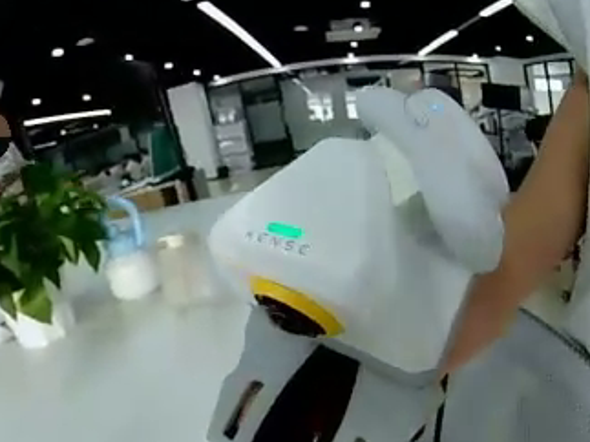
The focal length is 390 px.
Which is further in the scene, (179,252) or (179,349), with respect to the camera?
(179,252)

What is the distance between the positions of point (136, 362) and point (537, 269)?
51.5 cm

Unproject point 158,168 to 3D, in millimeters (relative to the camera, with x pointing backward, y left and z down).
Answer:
(-1908, 682, -294)

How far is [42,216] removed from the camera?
555mm

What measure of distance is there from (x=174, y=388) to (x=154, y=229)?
92.6cm

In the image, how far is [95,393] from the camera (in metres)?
0.430

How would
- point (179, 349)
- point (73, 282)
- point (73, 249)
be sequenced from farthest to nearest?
1. point (73, 282)
2. point (73, 249)
3. point (179, 349)

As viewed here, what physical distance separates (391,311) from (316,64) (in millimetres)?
6121

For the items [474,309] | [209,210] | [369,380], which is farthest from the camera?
[209,210]

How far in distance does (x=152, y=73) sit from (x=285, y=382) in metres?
2.187

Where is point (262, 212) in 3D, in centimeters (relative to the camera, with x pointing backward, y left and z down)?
(-9.6, 0.8, -0.2)

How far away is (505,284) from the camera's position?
0.578 feet

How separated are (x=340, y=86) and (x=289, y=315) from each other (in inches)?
240.31

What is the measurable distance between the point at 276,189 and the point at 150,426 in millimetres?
384

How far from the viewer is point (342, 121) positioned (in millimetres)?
5866

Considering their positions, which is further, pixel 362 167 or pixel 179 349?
pixel 179 349

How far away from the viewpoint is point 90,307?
0.726 metres

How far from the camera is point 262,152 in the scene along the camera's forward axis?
19.476ft

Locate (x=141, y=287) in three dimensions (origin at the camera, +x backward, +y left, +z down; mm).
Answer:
(-722, 306, 126)

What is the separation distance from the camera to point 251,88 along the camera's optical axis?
577.2 centimetres

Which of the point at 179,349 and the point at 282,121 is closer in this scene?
the point at 179,349

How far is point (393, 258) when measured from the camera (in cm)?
8.5

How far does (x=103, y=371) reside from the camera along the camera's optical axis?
1.578 ft
